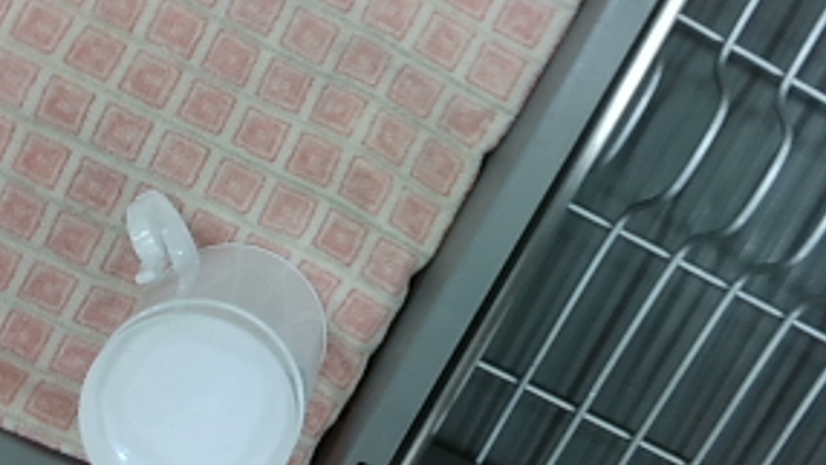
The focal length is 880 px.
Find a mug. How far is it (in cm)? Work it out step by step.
Position in the image: (197, 391)
Edges: (108, 341), (309, 393)
Size in the image = √((309 - 108)² + (393 - 341)²) = 208 px
Actual size ≈ 6.4 cm
Depth = focal length × actual size / size in the image = 880 × 6.4 / 208 = 27.1 cm
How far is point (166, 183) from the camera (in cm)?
32.8
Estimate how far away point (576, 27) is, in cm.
31.6
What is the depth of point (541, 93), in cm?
31.8
